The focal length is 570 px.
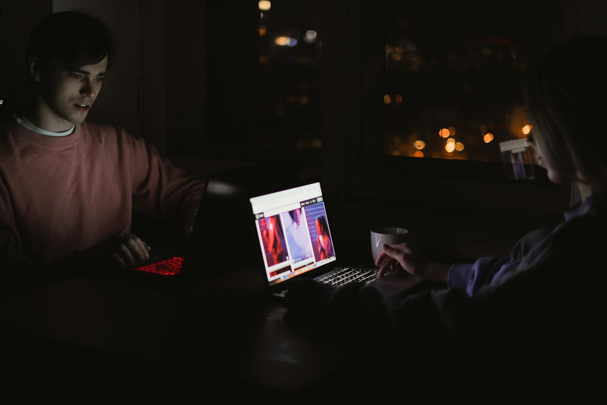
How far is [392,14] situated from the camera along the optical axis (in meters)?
2.09

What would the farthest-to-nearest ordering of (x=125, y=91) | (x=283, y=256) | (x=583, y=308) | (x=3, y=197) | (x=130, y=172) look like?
(x=125, y=91) > (x=130, y=172) > (x=3, y=197) > (x=283, y=256) > (x=583, y=308)

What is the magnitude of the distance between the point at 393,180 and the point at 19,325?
1.35 meters

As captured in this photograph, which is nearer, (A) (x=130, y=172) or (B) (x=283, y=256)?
(B) (x=283, y=256)

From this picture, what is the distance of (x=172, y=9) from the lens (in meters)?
2.41

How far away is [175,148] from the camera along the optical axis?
2508mm

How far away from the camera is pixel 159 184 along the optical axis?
2.07 metres

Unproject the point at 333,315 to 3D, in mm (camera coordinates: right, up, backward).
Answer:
(58, -216, -1083)

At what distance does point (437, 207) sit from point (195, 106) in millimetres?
1153

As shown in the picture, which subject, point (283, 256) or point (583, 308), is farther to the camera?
point (283, 256)

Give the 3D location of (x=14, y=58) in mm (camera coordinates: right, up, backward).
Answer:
(-1039, 518, -2039)

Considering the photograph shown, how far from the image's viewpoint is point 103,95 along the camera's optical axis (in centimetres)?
230

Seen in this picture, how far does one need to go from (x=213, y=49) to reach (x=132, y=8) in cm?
37

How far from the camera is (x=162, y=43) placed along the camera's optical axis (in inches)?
95.8

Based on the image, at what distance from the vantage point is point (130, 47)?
2.38m

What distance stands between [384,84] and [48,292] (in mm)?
1369

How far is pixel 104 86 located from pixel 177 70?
0.32 metres

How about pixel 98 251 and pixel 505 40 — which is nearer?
pixel 98 251

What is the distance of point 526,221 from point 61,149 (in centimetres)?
150

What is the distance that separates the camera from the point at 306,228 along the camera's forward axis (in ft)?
4.74

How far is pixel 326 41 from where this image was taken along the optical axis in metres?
2.07

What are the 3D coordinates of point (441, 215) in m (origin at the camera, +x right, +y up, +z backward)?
(0.48, -0.04, -1.96)

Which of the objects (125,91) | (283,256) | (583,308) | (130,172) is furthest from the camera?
(125,91)
